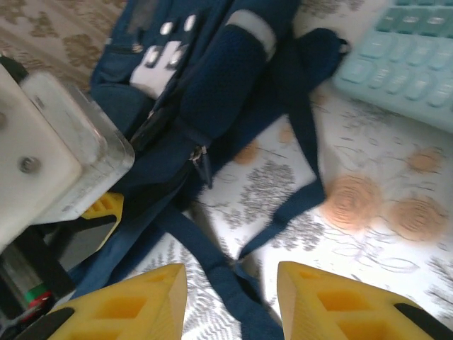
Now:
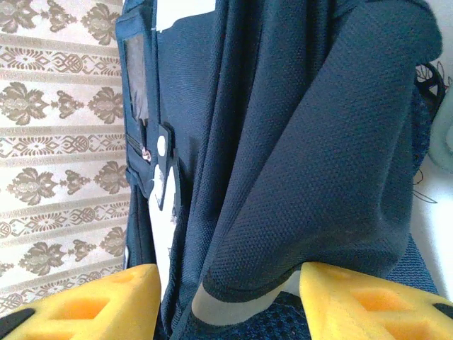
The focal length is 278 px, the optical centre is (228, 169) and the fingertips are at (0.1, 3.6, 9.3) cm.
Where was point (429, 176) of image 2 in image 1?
[329, 95]
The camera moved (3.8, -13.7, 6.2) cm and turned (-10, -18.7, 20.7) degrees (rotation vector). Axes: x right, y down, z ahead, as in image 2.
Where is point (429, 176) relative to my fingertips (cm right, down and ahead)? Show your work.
Same point in image 1: (329, 95)
Lens distortion: small
Corrected for the turn = (329, 95) rotated by (10, 18.7, -20.7) degrees = (407, -40)
Disparity in y = -40 − 176 = -216 px
Pixels from centre = -40 − 169 = -209 px
Depth = (focal length × move down − pixels from centre × move ahead) ÷ disparity = (278 × (-13.7) − (-209) × 6.2) ÷ (-216) = (-3808.6 − (-1295.8)) ÷ (-216) = -2512.8 ÷ (-216) = 11.6 cm
Right of the camera ≈ 8.6 cm
Down from the camera ≈ 0.3 cm
Offset = (right, down, depth) − fingertips = (8.6, 0.3, 11.6) − (0.1, 3.6, 9.3) = (8.5, -3.3, 2.3) cm
Between the fingers? no
